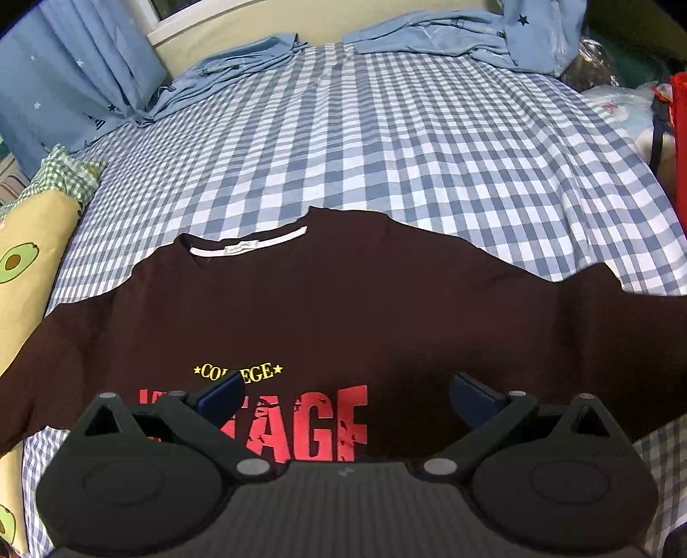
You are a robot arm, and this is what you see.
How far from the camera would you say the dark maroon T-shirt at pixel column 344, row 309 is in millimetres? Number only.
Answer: 336
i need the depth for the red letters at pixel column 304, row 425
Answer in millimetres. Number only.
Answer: 286
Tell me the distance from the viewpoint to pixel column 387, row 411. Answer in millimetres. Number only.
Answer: 276
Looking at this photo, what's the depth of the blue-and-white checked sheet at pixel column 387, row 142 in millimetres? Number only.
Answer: 466
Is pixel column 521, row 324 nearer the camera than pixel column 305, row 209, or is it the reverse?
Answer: pixel column 521, row 324
